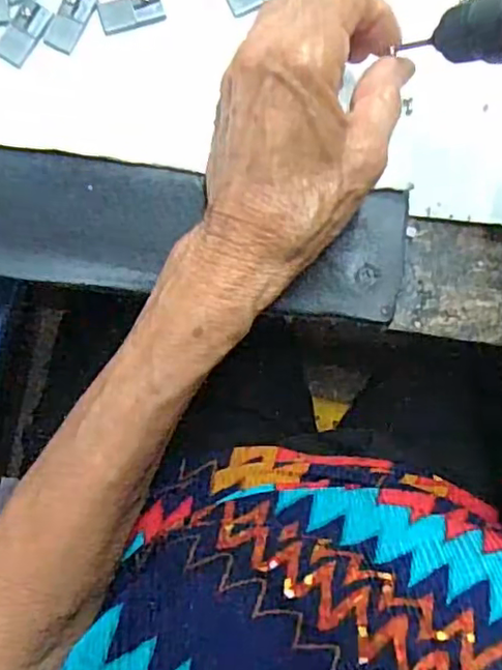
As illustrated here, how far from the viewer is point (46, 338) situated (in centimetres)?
39.1

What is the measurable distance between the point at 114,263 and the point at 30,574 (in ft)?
0.396

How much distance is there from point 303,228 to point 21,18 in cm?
15.7

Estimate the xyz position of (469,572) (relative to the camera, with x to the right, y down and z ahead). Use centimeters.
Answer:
(8.6, 9.3, 25.2)

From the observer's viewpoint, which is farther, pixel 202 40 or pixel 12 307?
pixel 12 307

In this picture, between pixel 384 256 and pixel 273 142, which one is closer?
pixel 273 142

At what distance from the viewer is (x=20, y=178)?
0.256 metres

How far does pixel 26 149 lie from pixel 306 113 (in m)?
0.118

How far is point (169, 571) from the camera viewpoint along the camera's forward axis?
0.826ft

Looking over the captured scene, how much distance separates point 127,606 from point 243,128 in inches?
6.99

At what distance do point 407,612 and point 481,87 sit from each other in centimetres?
22.3

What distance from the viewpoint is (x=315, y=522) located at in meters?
0.294

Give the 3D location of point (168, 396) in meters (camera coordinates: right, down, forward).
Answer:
(-0.030, 0.022, 0.231)

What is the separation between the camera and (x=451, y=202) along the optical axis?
0.281 metres

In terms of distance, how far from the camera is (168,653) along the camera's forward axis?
0.739ft

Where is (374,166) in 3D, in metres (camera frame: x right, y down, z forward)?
(0.045, -0.061, 0.229)

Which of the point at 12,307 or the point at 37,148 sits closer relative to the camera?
the point at 37,148

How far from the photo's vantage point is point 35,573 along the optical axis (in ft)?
0.766

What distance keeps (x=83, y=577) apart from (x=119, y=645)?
28 mm

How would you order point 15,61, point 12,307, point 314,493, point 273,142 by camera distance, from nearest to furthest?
point 273,142 → point 15,61 → point 314,493 → point 12,307

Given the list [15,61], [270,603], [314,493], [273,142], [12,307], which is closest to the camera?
[273,142]

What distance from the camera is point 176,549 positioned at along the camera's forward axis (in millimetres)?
260

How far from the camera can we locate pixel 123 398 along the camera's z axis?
233 mm
